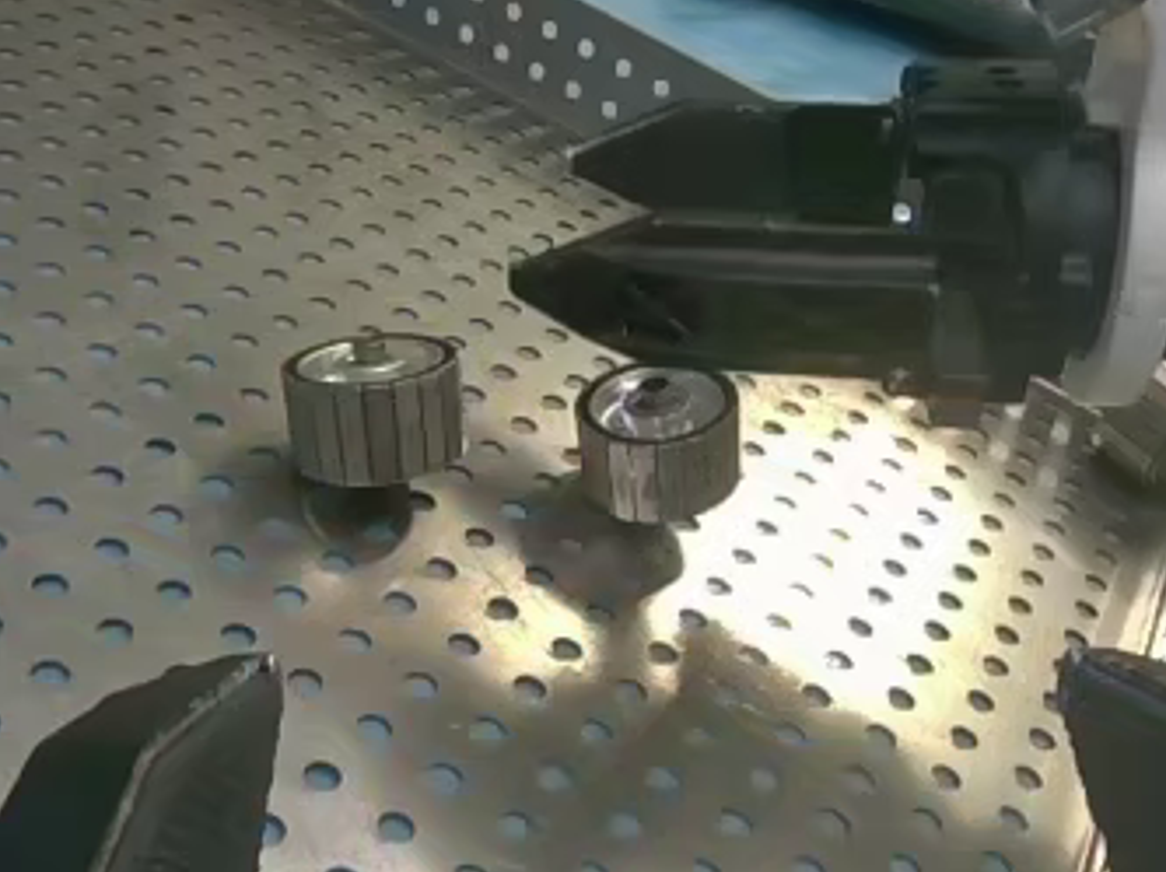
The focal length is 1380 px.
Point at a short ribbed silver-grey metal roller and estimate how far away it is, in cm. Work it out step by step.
Location: (372, 404)
Opposite edges: (288, 409), (460, 409)
Size in the image = 460 - 288 = 172 px
Physical size ≈ 3.3 cm
Distance from the camera = focal length * physical size / size in the image = 1380 * 3.3 / 172 = 26.5 cm
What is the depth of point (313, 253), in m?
0.350
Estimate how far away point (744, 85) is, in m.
0.441
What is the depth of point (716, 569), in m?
0.298
